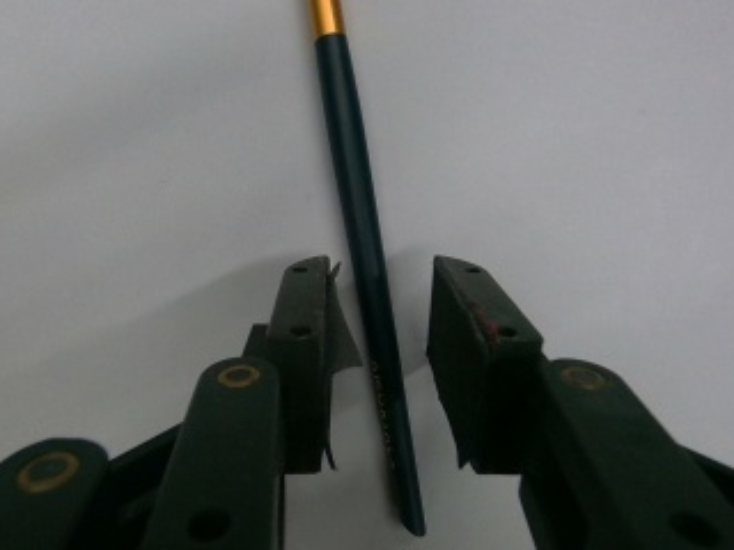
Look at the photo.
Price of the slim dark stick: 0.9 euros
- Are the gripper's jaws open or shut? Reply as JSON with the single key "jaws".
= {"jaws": "open"}
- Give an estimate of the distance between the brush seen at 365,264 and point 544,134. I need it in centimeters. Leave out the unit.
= 5.5
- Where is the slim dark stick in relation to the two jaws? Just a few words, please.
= Between the two jaws
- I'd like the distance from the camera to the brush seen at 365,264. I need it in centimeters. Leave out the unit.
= 11.0
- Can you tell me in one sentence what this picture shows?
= A slim dark stick with a gold-coloured band, like a brush handle, lies on a plain pale surface between the two dark jaws of a gripper.
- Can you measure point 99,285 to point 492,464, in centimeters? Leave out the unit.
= 8.5
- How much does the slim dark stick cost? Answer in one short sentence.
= It costs 0.9 euros.
